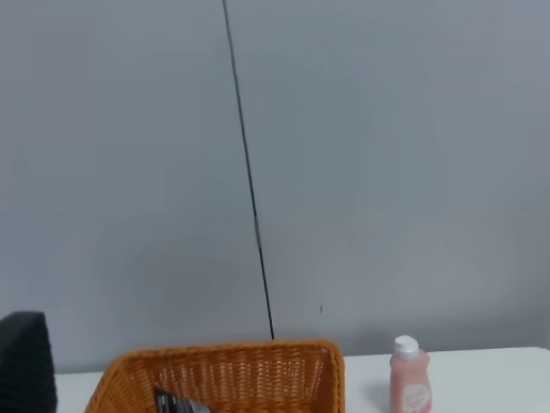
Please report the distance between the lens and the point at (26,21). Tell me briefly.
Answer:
The camera sees the point at (26,21) at a depth of 73 centimeters.
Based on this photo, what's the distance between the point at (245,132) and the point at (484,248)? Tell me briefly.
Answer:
The real-world distance between the point at (245,132) and the point at (484,248) is approximately 35 centimeters.
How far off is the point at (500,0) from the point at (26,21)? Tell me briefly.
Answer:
Straight-line distance, the point at (26,21) to the point at (500,0): 52 centimeters.
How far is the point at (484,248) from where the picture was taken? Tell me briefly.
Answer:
In camera coordinates, the point at (484,248) has a depth of 85 centimeters.
